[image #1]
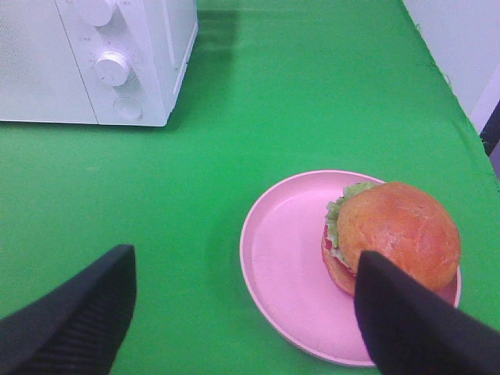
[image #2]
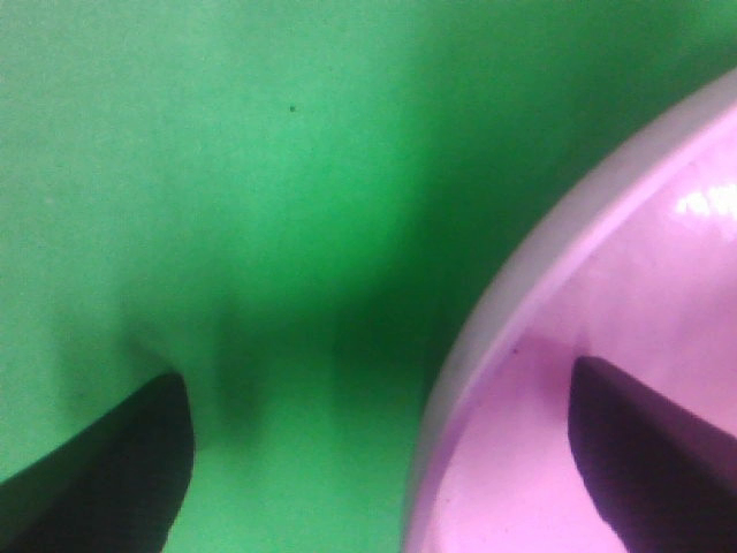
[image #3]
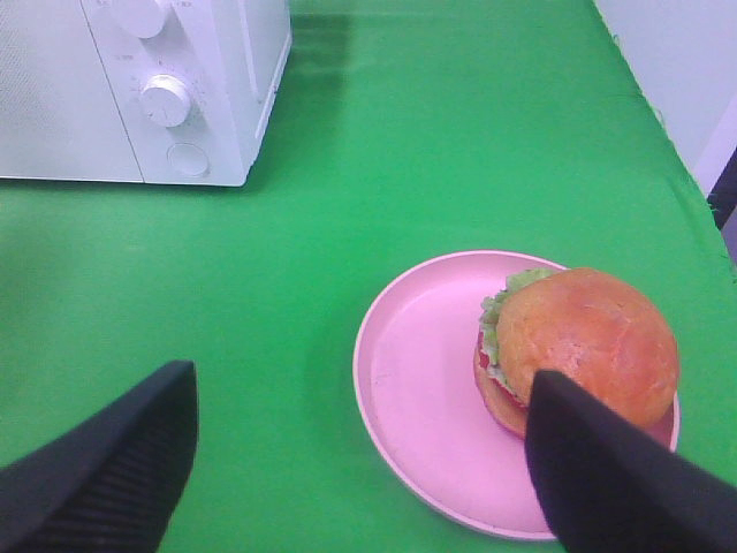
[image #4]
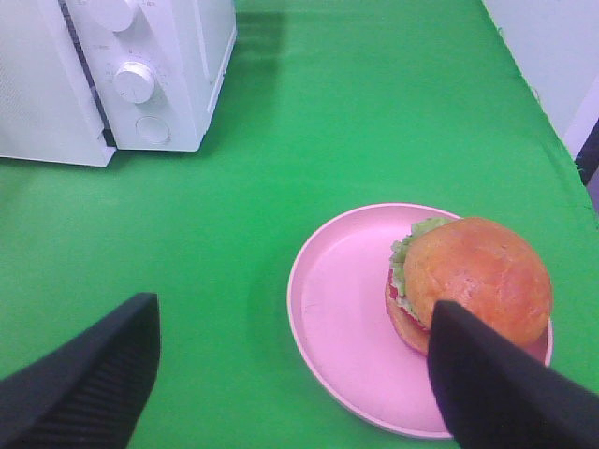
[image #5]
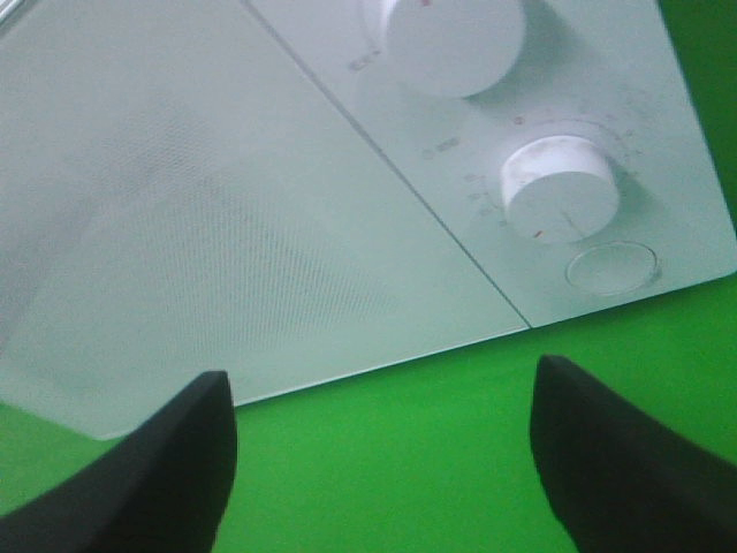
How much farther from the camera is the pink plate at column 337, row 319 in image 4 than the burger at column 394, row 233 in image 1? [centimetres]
7.5 cm

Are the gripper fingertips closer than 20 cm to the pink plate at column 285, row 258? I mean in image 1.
Nope

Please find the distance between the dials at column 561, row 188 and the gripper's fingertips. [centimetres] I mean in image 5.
Roughly 10.6 cm

